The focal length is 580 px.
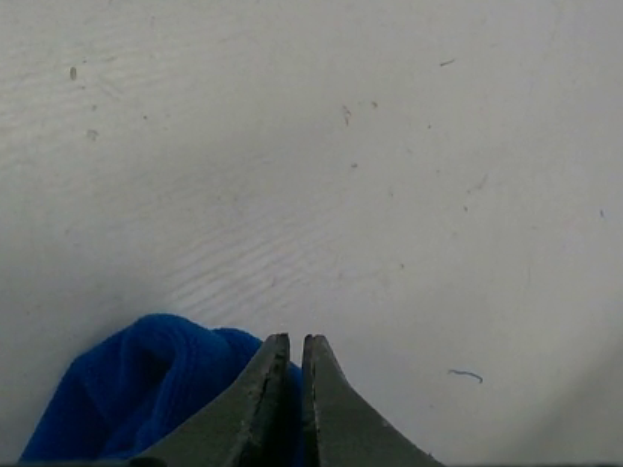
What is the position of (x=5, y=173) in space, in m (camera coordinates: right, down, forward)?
(-0.087, -0.017, 0.168)

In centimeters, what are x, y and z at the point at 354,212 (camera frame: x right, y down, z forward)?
(1.8, -0.8, 23.4)

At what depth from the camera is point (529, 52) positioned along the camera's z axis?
292 millimetres

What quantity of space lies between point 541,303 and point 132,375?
0.220 meters

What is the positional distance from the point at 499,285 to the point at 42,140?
0.688ft

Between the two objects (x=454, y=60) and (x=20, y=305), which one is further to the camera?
(x=454, y=60)

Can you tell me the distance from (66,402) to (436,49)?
202mm

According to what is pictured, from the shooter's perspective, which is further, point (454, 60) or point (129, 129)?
point (454, 60)

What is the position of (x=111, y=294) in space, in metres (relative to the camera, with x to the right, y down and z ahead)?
(-0.063, 0.019, 0.184)

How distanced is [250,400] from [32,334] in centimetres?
10.4

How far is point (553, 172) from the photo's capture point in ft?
0.996

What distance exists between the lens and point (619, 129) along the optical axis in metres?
0.337

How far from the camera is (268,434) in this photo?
0.275ft

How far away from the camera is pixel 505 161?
11.15 inches

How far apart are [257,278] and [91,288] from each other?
0.188ft

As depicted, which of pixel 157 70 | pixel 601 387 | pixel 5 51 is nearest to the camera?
pixel 5 51

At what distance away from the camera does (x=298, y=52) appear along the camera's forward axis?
8.63 inches

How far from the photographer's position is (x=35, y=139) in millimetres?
172

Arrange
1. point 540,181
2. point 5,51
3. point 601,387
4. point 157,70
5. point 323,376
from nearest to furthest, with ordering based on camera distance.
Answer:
1. point 323,376
2. point 5,51
3. point 157,70
4. point 540,181
5. point 601,387

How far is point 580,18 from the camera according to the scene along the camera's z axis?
314mm

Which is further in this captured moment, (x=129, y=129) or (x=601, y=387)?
(x=601, y=387)

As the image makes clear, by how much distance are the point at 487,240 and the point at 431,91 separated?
0.251ft

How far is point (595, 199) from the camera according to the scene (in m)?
0.325
